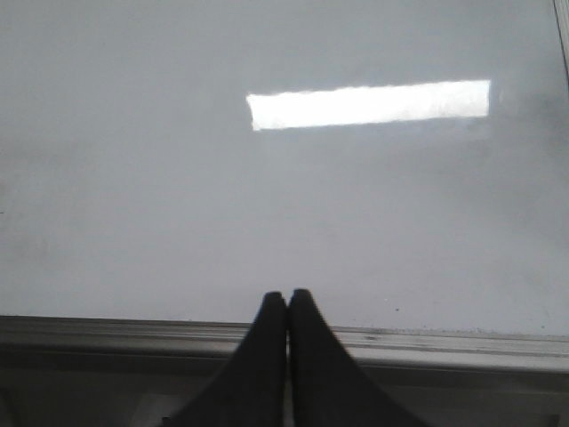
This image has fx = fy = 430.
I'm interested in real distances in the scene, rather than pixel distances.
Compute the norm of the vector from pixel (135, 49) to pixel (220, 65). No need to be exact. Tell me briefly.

0.07 meters

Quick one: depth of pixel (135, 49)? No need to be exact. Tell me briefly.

Its depth is about 0.33 meters.

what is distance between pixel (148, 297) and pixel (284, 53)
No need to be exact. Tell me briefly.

Roughly 0.19 meters.

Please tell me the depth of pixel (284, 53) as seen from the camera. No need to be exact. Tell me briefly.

It's roughly 0.31 meters from the lens.

